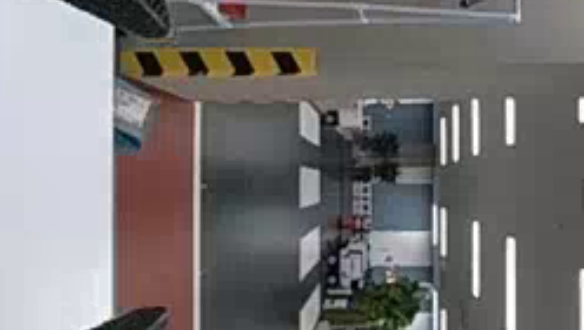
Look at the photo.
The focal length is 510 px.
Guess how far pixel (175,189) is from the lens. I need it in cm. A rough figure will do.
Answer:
280 centimetres
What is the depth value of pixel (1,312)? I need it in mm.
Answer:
410 millimetres
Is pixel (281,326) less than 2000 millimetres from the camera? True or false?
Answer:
False
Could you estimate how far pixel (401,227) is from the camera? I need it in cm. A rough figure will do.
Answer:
1016 centimetres
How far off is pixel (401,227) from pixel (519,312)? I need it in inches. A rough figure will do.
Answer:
180 inches
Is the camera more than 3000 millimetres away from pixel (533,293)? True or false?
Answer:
True
